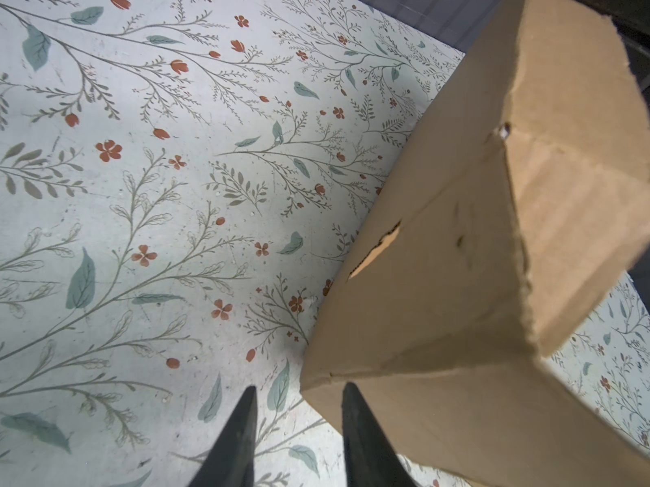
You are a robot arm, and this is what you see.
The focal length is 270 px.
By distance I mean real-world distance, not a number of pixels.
A straight line from the point at 317,16 to the point at 327,231 would be 30 cm long.
Going straight from the point at 553,197 to the point at 120,150 covers 24 cm.
When the point at 120,150 and the point at 317,16 are compared by distance to the camera, the closer is the point at 120,150.
